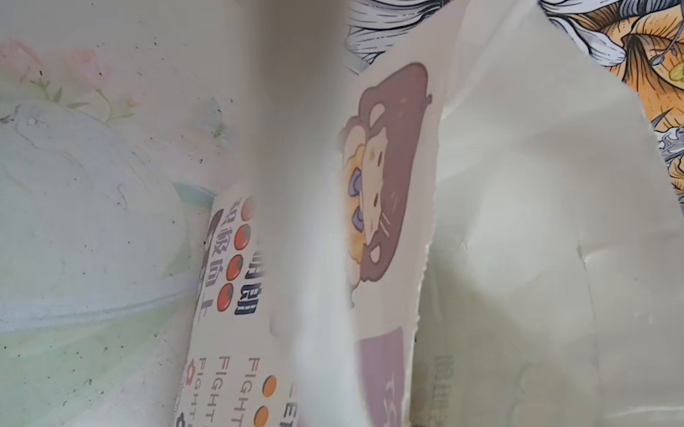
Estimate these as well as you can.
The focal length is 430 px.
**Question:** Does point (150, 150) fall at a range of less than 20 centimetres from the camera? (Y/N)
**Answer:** N.

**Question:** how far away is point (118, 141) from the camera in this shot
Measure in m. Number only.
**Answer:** 0.333

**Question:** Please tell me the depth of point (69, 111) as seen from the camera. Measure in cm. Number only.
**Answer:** 32.3

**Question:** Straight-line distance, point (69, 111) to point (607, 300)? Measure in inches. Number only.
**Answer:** 14.0

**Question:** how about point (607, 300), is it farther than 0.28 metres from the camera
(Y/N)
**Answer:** N.

